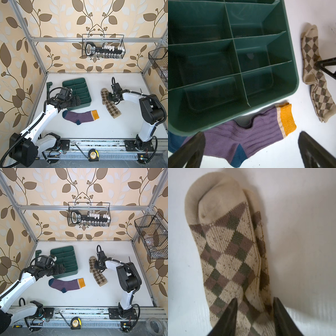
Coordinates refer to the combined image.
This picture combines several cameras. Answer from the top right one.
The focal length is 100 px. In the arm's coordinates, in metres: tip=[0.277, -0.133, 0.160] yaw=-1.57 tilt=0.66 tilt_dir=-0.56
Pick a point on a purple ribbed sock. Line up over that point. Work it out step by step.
Purple ribbed sock: at (241, 136)
Going straight down, the gripper lands at: (235, 119)
Offset right in the picture: about 0.030 m
Offset up in the picture: about -0.054 m
Picture right, in the arm's axes = (cos(yaw), sin(yaw)) = (cos(-1.57), sin(-1.57)) = (0.001, -1.000)
Picture up, in the arm's axes = (-sin(yaw), cos(yaw)) = (1.000, 0.001)
Move = offset right * picture right + offset up * picture up = 0.030 * (0.001, -1.000) + (-0.054) * (1.000, 0.001) = (-0.054, -0.030) m
Target = tip + move = (0.277, -0.133) + (-0.054, -0.030) = (0.223, -0.163) m
Distance to move = sqrt((-0.054)^2 + (-0.030)^2) = 0.062 m
Lined up to begin with (within 0.02 m)? 0.062 >= 0.02, so no
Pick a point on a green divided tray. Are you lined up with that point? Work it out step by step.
Green divided tray: at (292, 56)
Going straight down, the gripper lands at: (235, 119)
Offset right in the picture: about 0.118 m
Offset up in the picture: about 0.111 m
Picture right, in the arm's axes = (cos(yaw), sin(yaw)) = (cos(-1.57), sin(-1.57)) = (0.001, -1.000)
Picture up, in the arm's axes = (-sin(yaw), cos(yaw)) = (1.000, 0.001)
Move = offset right * picture right + offset up * picture up = 0.118 * (0.001, -1.000) + 0.111 * (1.000, 0.001) = (0.111, -0.118) m
Target = tip + move = (0.277, -0.133) + (0.111, -0.118) = (0.388, -0.251) m
Distance to move = sqrt(0.111^2 + (-0.118)^2) = 0.162 m
Lined up (within 0.02 m)? 0.162 >= 0.02, so no
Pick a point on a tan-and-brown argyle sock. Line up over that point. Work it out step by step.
Tan-and-brown argyle sock: at (323, 101)
Going straight down, the gripper lands at: (235, 119)
Offset right in the picture: about 0.342 m
Offset up in the picture: about 0.009 m
Picture right, in the arm's axes = (cos(yaw), sin(yaw)) = (cos(-1.57), sin(-1.57)) = (0.001, -1.000)
Picture up, in the arm's axes = (-sin(yaw), cos(yaw)) = (1.000, 0.001)
Move = offset right * picture right + offset up * picture up = 0.342 * (0.001, -1.000) + 0.009 * (1.000, 0.001) = (0.009, -0.342) m
Target = tip + move = (0.277, -0.133) + (0.009, -0.342) = (0.286, -0.475) m
Distance to move = sqrt(0.009^2 + (-0.342)^2) = 0.342 m
Lined up to begin with (within 0.02 m)? 0.342 >= 0.02, so no
